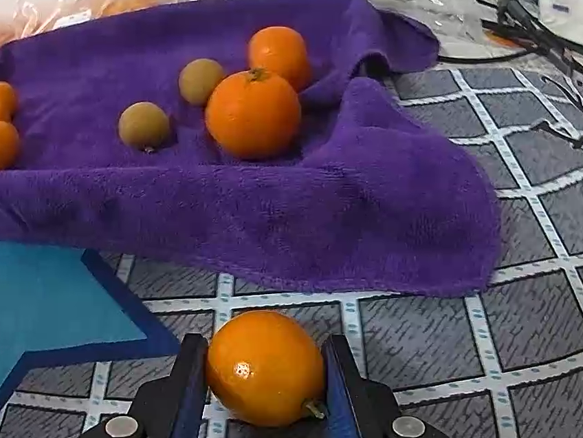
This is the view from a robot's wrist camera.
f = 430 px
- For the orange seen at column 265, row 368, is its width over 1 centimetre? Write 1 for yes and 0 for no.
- 1
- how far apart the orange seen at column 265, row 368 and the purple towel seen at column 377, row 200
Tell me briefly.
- 6.0 centimetres or so.
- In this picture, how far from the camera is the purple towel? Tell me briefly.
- Somewhere near 12.6 centimetres.
